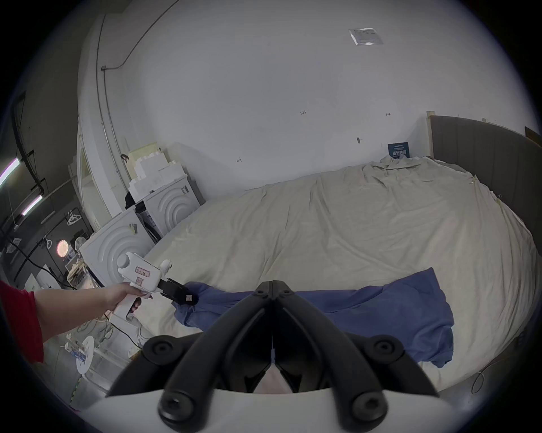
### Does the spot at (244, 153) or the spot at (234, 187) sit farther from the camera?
the spot at (234, 187)

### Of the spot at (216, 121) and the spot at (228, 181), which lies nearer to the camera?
the spot at (216, 121)

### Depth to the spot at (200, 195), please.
1.70 m

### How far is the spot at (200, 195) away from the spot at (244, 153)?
0.77 m

